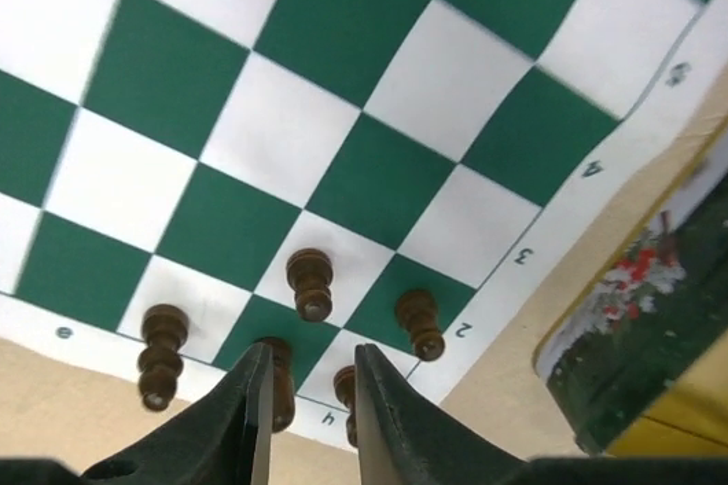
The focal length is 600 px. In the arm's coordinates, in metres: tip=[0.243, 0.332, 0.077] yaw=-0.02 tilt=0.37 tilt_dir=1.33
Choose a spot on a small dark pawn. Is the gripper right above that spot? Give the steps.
Small dark pawn: at (165, 319)
Where the gripper would land: (299, 243)
Offset right in the picture ~ -0.048 m
Offset up in the picture ~ -0.025 m
Picture right, in the arm's axes = (cos(yaw), sin(yaw)) = (cos(-0.02), sin(-0.02)) = (1.000, -0.020)
Picture up, in the arm's axes = (-sin(yaw), cos(yaw)) = (0.020, 1.000)
Move = offset right * picture right + offset up * picture up = -0.048 * (1.000, -0.020) + (-0.025) * (0.020, 1.000) = (-0.049, -0.024) m
Goal = tip + move = (0.243, 0.332) + (-0.049, -0.024) = (0.194, 0.308) m
Length of the move = sqrt((-0.049)**2 + (-0.024)**2) = 0.055 m
Lined up (within 0.02 m)? 0.055 >= 0.02, so no
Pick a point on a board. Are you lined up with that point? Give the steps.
Board: at (113, 125)
Where the gripper would land: (299, 243)
Offset right in the picture ~ -0.054 m
Offset up in the picture ~ 0.043 m
Picture right, in the arm's axes = (cos(yaw), sin(yaw)) = (cos(-0.02), sin(-0.02)) = (1.000, -0.020)
Picture up, in the arm's axes = (-sin(yaw), cos(yaw)) = (0.020, 1.000)
Move = offset right * picture right + offset up * picture up = -0.054 * (1.000, -0.020) + 0.043 * (0.020, 1.000) = (-0.053, 0.044) m
Goal = tip + move = (0.243, 0.332) + (-0.053, 0.044) = (0.190, 0.376) m
Length of the move = sqrt((-0.053)**2 + 0.044**2) = 0.069 m
Lined up (within 0.02 m)? 0.069 >= 0.02, so no
